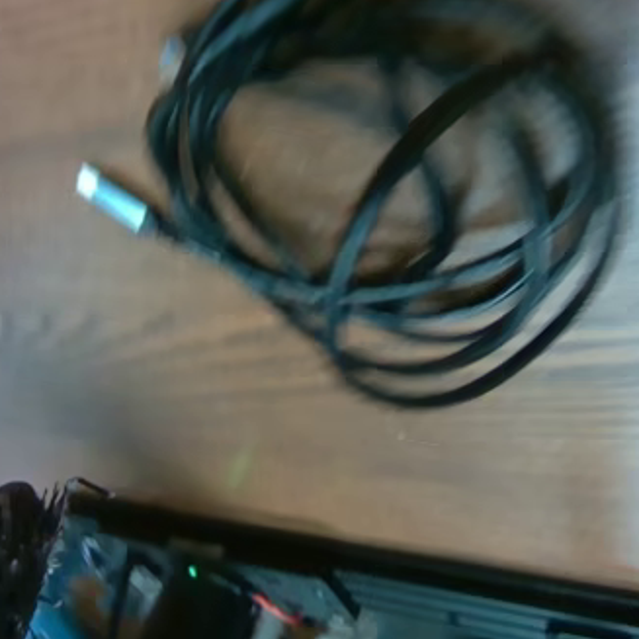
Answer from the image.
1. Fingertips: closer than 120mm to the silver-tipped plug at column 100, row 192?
no
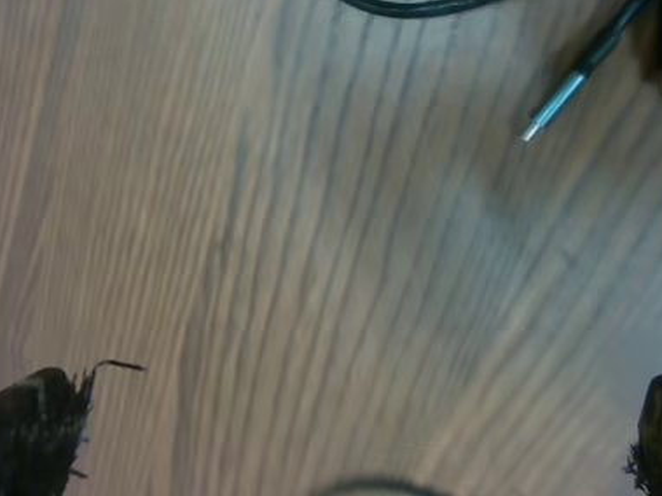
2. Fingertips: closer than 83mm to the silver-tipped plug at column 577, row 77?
no
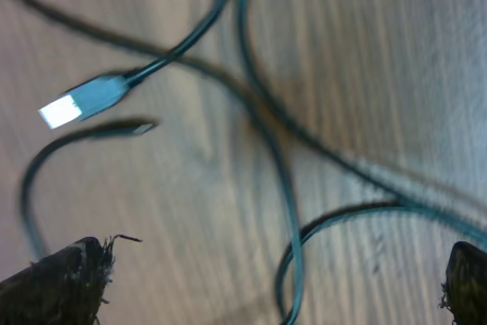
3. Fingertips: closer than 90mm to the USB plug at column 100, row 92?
no
